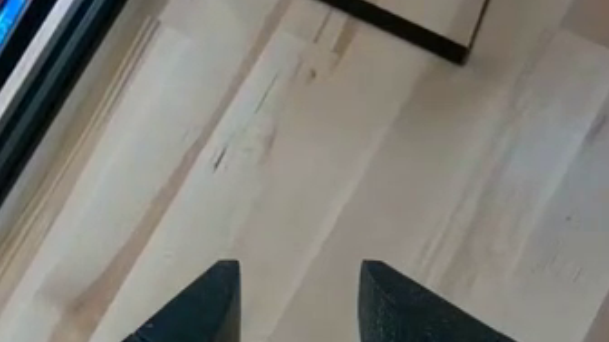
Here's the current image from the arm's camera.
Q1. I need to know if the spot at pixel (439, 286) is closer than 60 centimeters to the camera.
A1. Yes.

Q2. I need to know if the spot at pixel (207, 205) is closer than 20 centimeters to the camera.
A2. No.

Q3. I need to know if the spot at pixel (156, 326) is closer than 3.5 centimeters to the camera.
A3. No.

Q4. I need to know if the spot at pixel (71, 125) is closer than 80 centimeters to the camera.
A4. Yes.

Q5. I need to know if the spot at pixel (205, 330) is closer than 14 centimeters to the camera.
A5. Yes.

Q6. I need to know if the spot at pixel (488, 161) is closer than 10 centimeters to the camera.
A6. No.

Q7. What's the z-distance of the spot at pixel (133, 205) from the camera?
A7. It's about 33.8 centimeters away.

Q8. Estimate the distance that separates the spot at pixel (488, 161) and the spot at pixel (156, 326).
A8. It comes to 27.5 centimeters.

